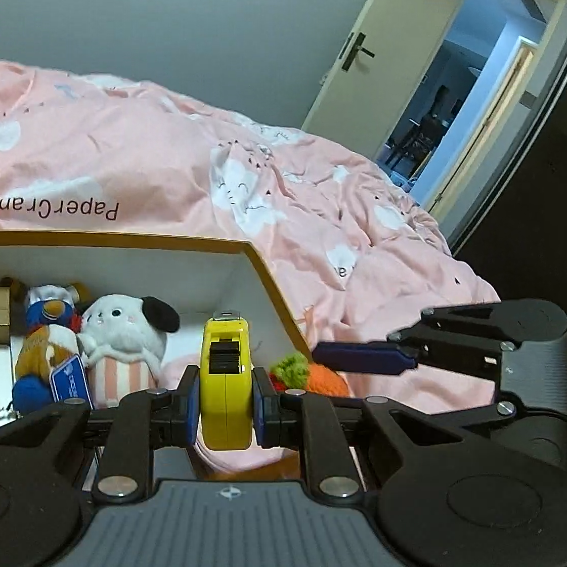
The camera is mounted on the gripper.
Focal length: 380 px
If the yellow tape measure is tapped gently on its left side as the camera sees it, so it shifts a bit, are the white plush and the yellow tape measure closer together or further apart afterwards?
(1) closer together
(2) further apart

(2) further apart

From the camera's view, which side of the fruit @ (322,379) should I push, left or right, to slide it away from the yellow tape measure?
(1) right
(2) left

(2) left

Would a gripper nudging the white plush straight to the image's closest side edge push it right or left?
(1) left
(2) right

(1) left

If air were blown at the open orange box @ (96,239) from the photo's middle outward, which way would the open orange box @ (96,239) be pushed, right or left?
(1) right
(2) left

(2) left

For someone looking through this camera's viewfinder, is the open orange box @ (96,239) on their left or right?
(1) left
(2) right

(1) left

